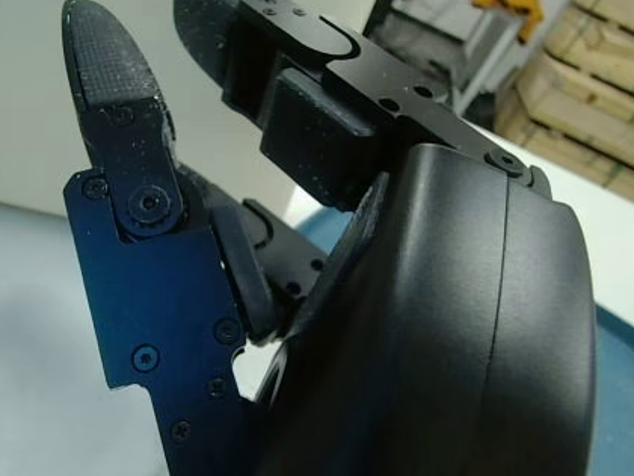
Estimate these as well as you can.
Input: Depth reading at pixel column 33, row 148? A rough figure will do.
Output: 203 mm
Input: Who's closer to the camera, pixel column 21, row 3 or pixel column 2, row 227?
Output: pixel column 21, row 3
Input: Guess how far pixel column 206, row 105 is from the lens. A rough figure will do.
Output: 204 mm
